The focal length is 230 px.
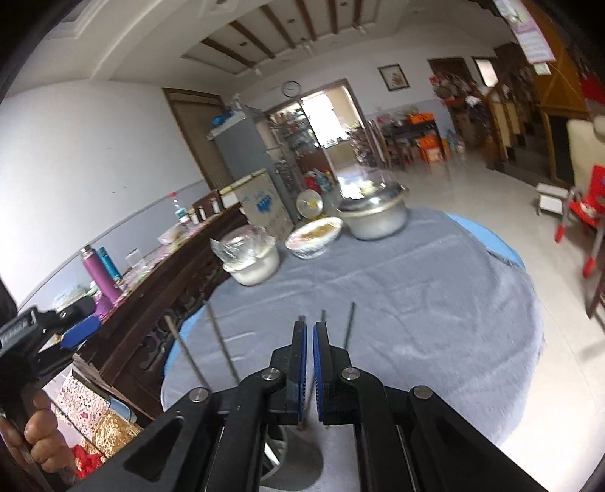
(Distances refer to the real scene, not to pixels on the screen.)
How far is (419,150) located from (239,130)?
3.091 meters

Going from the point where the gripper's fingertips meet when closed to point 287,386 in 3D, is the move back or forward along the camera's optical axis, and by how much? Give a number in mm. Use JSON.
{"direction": "back", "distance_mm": 53}

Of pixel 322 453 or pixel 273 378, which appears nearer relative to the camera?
pixel 273 378

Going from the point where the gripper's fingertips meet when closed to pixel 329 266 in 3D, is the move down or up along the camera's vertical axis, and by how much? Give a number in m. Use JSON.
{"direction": "up", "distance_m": 0.037}

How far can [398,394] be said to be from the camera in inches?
2.69

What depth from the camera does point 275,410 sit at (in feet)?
0.221

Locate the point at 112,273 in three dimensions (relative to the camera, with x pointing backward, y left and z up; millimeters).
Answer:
(-968, 1084, -38)

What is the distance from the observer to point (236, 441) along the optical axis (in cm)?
4.8

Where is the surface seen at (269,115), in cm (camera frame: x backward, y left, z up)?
(-399.6, 76.3, 309.1)

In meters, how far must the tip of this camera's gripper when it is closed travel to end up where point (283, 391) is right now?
0.056

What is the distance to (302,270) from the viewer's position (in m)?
0.642

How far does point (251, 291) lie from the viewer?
0.659 metres

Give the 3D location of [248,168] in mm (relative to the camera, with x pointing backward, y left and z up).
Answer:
(-2884, 781, 1337)

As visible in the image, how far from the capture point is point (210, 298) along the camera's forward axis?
0.736m

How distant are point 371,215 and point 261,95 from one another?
4742mm

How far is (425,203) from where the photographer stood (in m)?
2.082

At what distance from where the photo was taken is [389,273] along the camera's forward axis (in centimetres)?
46.6

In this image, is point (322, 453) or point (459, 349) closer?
point (322, 453)

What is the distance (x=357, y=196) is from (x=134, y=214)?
69.39 inches

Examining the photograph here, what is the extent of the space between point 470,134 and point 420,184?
7.619 ft

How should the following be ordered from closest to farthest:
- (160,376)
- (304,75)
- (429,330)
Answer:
(429,330), (160,376), (304,75)

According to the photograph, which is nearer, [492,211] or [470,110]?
[492,211]

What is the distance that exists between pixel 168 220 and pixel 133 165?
639mm

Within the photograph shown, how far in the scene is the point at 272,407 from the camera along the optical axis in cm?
6.8

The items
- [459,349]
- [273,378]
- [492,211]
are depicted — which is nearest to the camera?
[273,378]

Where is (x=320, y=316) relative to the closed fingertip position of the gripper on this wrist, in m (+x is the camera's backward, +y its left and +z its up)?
(-0.319, -0.027, -0.060)

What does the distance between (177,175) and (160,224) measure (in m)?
0.653
